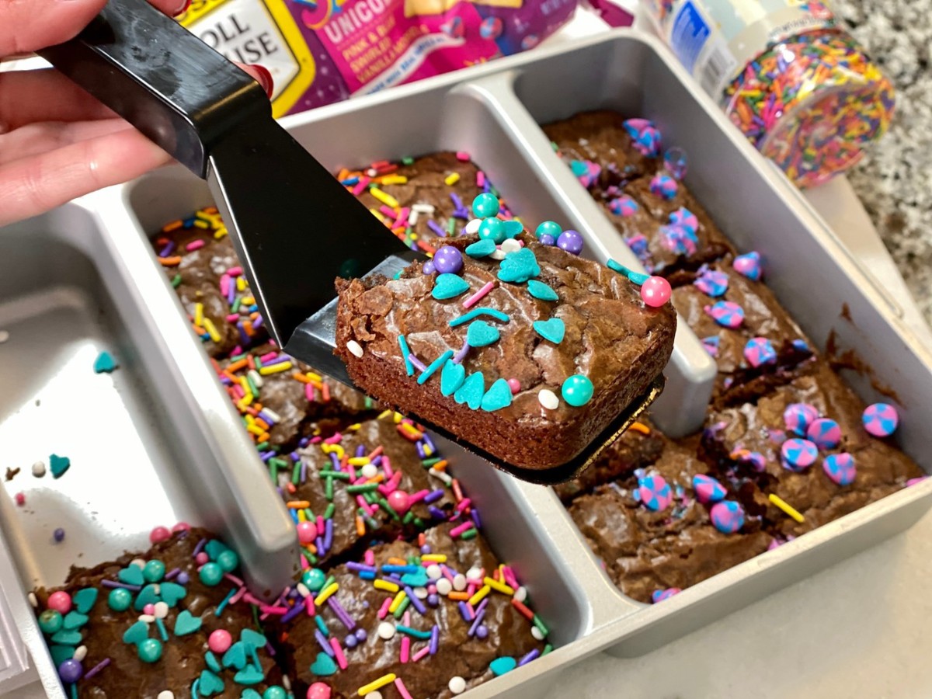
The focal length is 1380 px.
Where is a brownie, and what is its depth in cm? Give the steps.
Location: (509, 349)
Endpoints: (339, 337), (668, 357)
Size in pixels = √((668 − 339)² + (357 − 337)²) = 330 px
Actual size ≈ 7.0 cm
Distance from the camera = focal length × actual size ÷ size in pixels = 1380 × 7.0 ÷ 330 = 29.3 cm
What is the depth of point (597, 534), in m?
0.38
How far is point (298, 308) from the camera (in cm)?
31.7
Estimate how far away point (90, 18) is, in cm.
30.6
